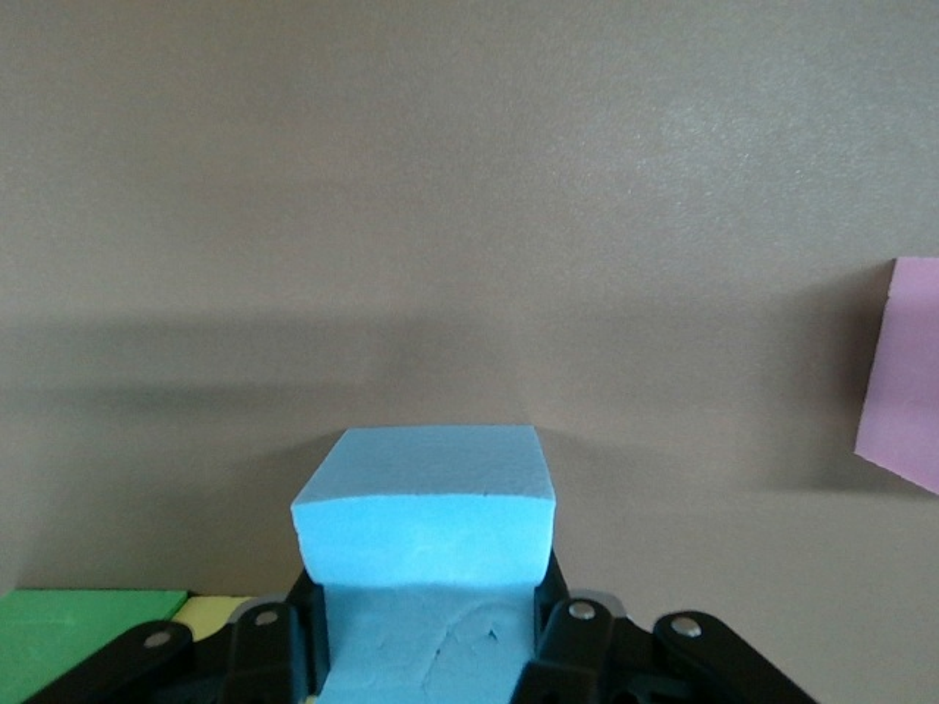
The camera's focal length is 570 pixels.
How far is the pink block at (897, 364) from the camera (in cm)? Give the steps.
Real span ≈ 6.3 cm
Edges: (897, 260), (897, 472)
Span in the image = 472 - 260 = 212 px
Distance = focal length · real span / span in the image = 570 · 6.3 / 212 = 16.9 cm
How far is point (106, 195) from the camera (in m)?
0.17
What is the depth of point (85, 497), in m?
0.19
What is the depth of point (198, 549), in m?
0.19
